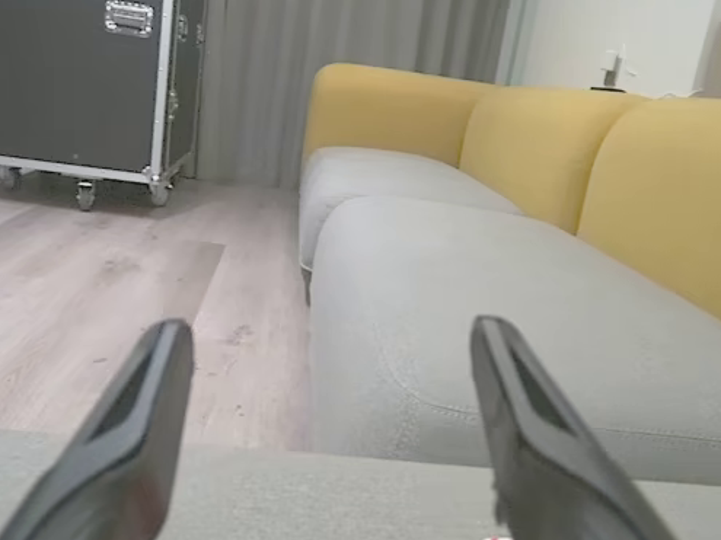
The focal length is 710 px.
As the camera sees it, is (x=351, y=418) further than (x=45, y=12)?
No

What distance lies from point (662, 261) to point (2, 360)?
1.231 m

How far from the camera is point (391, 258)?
107.8 centimetres

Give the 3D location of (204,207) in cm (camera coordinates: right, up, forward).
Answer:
(-63.2, 25.3, 286.9)

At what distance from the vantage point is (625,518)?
6.8 cm

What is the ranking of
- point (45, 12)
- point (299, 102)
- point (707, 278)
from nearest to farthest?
point (707, 278)
point (45, 12)
point (299, 102)

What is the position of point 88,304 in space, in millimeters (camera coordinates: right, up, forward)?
(-639, -83, 1641)

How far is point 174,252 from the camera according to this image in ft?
7.223

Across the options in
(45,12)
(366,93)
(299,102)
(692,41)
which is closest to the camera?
(692,41)

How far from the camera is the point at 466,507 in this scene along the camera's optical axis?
40.4 centimetres

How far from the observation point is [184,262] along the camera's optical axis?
2097 mm

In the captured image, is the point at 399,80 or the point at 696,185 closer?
the point at 696,185

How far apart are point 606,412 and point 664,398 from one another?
2.86 inches

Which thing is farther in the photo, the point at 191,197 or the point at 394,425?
the point at 191,197

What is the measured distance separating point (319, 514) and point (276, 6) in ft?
11.250

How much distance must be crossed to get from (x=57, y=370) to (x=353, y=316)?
697 millimetres

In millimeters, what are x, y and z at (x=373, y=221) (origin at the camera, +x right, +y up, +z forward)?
(24, 89, 1343)

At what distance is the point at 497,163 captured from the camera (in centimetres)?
232.3

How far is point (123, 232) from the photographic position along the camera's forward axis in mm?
2318

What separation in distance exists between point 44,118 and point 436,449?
2.255 meters

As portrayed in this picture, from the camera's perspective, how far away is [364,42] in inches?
139.85

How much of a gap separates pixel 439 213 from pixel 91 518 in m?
1.424

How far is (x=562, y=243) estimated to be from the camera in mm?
1377
